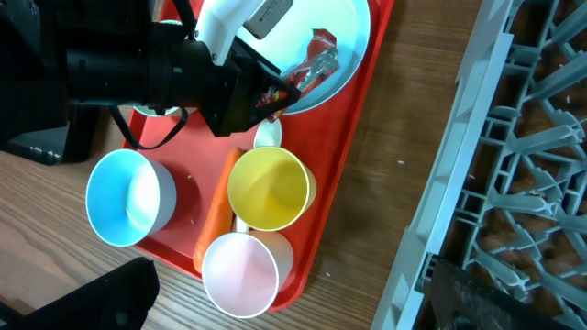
I'd like to know how much farther point (154,204) is than point (482,217) from where the camera is. (Unit: inches) A rough figure will do. Answer in a sentence. -> The gap is 5 inches.
Which sits closer to the camera, point (343,79) or point (391,293), in this frame? Answer in a sentence. -> Point (391,293) is the nearer one.
Find the depth of point (26,216). (Unit: inches) A rough figure will do. Answer in a sentence. -> Its depth is about 19 inches.
Checking: how far is point (80,94) from my camera right now? (Unit: inches) A rough figure will do. Tell me briefly. -> Looks like 7 inches.
What depth does the camera see point (556,297) at? (Unit: inches) A rough figure will do. Answer in a sentence. -> I'd say 10 inches.
